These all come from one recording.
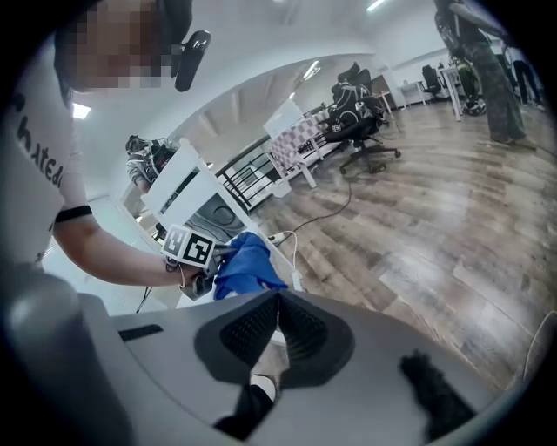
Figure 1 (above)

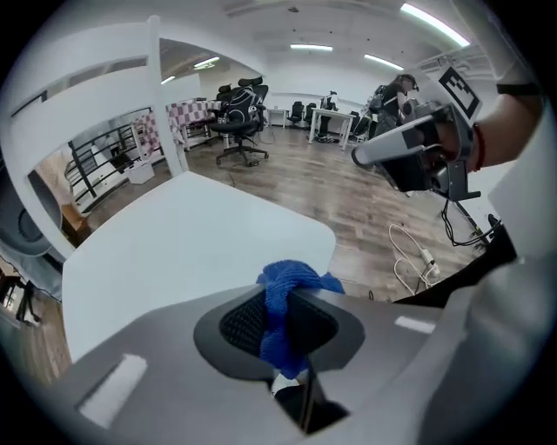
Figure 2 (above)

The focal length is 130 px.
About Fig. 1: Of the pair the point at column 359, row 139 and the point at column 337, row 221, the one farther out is the point at column 359, row 139.
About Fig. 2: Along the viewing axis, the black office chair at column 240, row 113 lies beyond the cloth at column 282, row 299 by 116 centimeters.
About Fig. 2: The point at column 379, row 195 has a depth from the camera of 116 centimeters.
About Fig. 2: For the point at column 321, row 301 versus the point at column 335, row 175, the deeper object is the point at column 335, row 175.
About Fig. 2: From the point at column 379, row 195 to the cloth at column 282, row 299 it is 156 centimeters.
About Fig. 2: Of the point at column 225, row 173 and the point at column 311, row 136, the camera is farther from the point at column 311, row 136.
